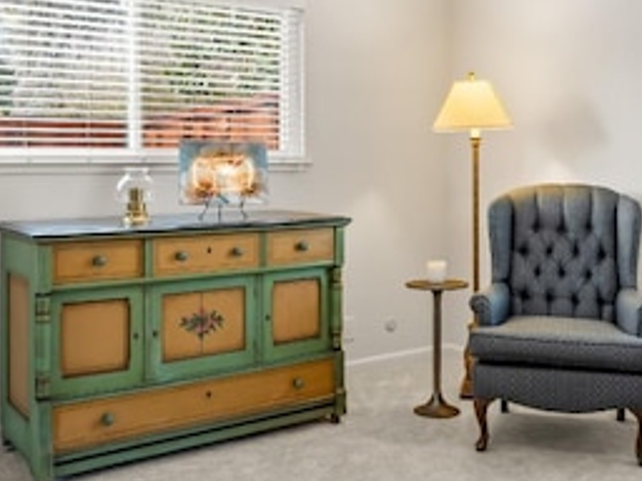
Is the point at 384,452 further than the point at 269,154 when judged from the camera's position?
No

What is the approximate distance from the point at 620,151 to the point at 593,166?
0.19 meters

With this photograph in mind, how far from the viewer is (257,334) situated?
376cm

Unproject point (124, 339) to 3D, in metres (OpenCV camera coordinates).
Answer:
(-0.77, 0.38, 3.40)

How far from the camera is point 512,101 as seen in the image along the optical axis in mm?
4753

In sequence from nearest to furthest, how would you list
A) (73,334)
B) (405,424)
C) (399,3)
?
(73,334) < (405,424) < (399,3)

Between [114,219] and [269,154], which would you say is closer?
[114,219]

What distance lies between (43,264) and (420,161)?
102 inches

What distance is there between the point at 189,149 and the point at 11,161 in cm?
76

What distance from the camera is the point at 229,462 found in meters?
3.48

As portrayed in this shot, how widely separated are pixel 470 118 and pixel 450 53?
1102 mm

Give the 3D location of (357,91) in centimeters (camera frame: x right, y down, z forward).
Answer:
(21, -86, 476)

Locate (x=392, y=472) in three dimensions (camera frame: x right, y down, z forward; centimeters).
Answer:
(28, 89, 334)

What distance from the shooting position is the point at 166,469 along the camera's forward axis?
134 inches

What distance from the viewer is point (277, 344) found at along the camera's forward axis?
3827mm

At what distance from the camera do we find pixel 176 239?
3502 mm

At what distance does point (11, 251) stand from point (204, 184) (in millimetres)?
864

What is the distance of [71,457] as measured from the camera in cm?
327

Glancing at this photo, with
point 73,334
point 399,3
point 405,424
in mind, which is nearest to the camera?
point 73,334

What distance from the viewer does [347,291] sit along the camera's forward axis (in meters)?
4.79

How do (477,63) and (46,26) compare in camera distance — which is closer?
(46,26)

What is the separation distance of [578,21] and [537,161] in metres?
0.80

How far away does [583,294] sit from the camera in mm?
3947
